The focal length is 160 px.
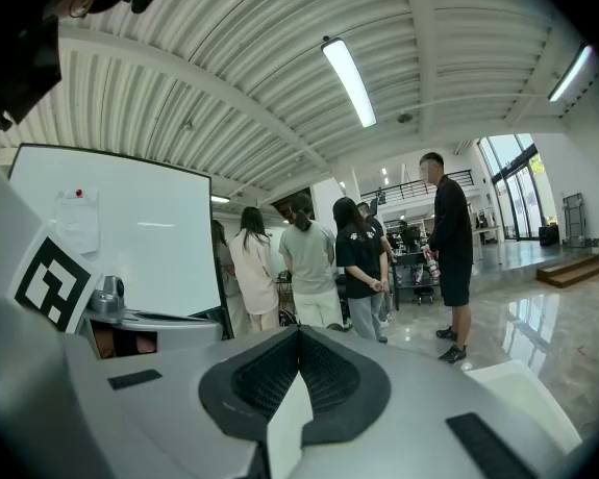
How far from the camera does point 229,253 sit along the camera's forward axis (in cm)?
136.6

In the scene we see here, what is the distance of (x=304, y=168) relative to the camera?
319.5 cm

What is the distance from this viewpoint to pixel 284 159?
2534 millimetres

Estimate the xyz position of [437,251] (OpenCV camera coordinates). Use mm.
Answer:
(1120, 81, 1040)

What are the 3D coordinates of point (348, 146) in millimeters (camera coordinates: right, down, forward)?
(884, -1706, 2593)

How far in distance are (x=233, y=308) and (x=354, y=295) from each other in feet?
3.56

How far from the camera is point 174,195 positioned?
76.5cm

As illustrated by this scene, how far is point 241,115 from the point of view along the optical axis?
5.409 feet

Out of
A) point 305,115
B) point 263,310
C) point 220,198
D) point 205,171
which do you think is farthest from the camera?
point 220,198

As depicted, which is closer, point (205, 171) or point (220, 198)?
point (205, 171)

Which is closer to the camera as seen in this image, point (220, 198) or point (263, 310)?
point (263, 310)

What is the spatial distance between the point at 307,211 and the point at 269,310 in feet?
2.74

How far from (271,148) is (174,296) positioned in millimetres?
2515

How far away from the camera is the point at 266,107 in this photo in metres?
1.62

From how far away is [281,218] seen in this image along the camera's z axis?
505.3 centimetres

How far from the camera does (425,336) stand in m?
1.23

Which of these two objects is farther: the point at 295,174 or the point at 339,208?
the point at 295,174

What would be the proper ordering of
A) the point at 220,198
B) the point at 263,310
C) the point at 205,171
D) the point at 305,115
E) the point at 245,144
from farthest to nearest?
1. the point at 220,198
2. the point at 205,171
3. the point at 245,144
4. the point at 305,115
5. the point at 263,310

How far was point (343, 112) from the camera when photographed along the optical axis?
1810mm

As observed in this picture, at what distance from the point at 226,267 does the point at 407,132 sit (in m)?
3.44

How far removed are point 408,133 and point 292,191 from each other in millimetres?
2697

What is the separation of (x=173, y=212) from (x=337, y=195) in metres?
3.16

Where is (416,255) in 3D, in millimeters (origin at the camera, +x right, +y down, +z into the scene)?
(1677, 211, 1952)
